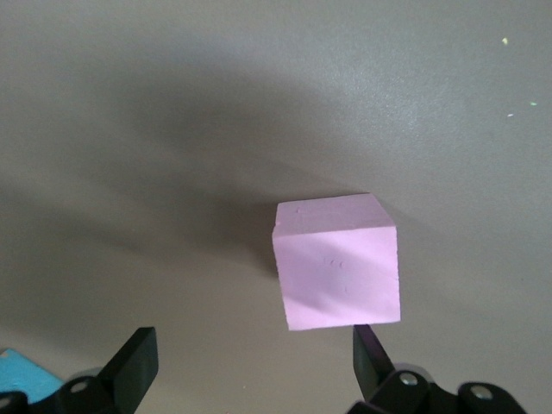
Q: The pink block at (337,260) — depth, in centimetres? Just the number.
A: 17.3
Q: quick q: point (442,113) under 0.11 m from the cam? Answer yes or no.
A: no
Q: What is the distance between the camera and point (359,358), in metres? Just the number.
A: 0.139
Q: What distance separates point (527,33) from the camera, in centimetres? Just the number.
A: 18.7
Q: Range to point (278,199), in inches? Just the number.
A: 8.9
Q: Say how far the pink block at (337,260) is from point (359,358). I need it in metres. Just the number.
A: 0.049
